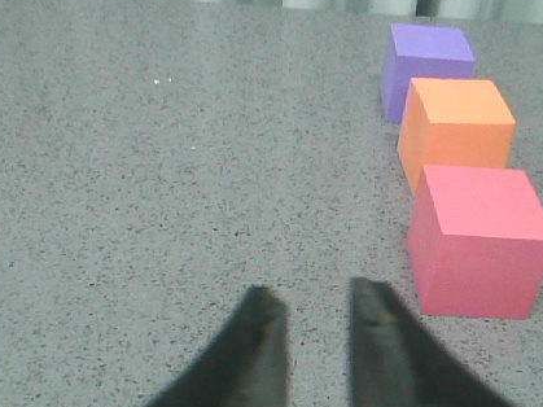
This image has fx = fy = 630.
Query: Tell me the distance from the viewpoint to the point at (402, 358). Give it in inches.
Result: About 3.5 inches.
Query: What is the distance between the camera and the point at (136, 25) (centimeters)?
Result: 62.9 centimeters or so.
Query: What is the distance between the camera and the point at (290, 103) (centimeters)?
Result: It's roughly 52.8 centimeters from the lens.
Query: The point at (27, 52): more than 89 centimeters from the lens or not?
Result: No.
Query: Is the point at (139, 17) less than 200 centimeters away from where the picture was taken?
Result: Yes.
